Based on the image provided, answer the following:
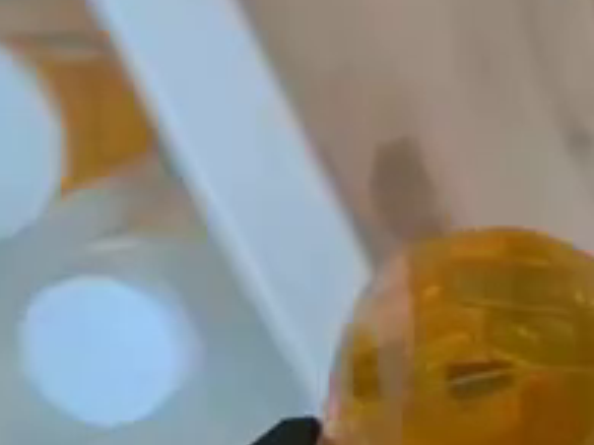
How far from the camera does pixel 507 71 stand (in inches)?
10.08

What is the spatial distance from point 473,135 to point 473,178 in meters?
0.012

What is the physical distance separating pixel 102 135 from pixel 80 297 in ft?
0.131

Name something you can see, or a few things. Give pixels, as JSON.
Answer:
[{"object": "orange pill bottle", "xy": [488, 394]}]

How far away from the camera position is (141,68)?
7.93 inches

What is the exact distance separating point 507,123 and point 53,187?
4.57 inches

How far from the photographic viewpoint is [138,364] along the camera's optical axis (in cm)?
22.1

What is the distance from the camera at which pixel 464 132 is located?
0.865 feet

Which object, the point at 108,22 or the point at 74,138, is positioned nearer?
the point at 108,22

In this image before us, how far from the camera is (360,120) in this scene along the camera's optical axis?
271 mm

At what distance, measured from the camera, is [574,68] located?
0.823 ft

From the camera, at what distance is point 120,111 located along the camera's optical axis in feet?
0.803

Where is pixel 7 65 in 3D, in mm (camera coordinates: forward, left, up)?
(218, 60, 32)

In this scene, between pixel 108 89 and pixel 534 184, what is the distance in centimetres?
11.2

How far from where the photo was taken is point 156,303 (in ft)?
0.711

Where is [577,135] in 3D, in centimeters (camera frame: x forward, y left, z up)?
(25.5, -7.4, 2.3)
